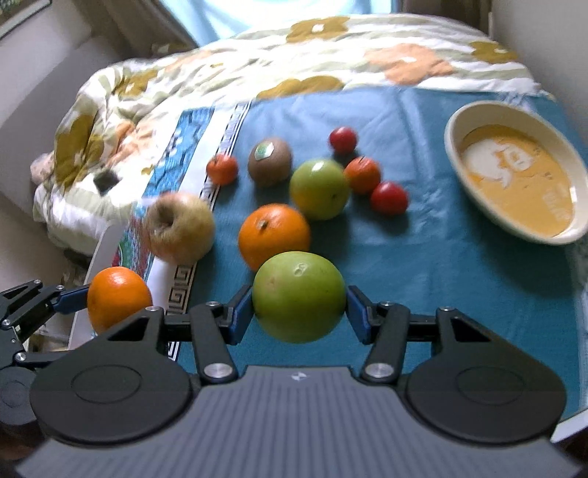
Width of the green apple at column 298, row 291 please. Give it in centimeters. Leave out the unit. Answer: 4.5
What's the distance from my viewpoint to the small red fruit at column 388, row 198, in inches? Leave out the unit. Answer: 9.3
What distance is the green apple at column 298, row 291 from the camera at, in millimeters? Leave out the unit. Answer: 118
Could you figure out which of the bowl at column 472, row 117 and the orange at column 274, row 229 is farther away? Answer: bowl
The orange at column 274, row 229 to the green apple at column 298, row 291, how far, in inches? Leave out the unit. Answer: 4.0
